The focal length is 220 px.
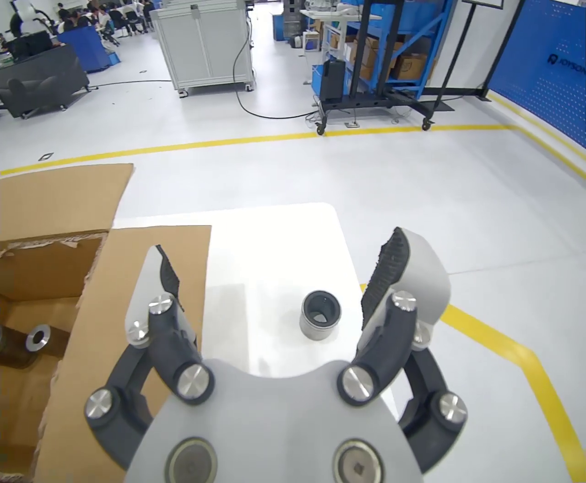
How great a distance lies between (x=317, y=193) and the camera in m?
1.425

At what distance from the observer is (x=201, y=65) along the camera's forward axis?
91.28 inches

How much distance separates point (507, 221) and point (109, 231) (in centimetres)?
184.2

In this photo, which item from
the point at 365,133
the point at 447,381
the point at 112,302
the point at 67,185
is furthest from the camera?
the point at 365,133

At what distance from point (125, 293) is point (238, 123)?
2.228 meters

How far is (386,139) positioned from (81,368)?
2.137 meters

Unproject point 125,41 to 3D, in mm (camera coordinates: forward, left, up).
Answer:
(5000, 3974, 4828)

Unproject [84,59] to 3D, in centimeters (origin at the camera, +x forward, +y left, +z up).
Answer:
(348.7, 355.2, 311.0)

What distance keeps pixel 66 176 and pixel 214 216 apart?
245 millimetres

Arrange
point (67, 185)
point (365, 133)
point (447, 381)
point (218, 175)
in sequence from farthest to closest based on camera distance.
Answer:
1. point (365, 133)
2. point (218, 175)
3. point (447, 381)
4. point (67, 185)

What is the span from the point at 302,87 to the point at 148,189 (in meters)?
2.145

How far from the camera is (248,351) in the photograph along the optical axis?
316 millimetres

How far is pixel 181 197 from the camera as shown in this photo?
146.9cm

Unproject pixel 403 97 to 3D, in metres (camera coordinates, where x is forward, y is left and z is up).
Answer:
(1.820, -1.048, 1.197)

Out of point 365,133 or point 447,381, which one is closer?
point 447,381

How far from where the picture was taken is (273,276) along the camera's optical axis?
386 millimetres

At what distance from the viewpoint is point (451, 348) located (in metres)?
0.811

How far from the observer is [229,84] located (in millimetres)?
2720

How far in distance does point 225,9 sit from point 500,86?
9.821ft

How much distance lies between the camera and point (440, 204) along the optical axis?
4.343ft

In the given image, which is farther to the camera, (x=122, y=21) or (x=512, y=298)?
(x=122, y=21)

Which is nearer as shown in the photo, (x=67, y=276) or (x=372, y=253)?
(x=67, y=276)

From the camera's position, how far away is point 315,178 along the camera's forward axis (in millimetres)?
1525
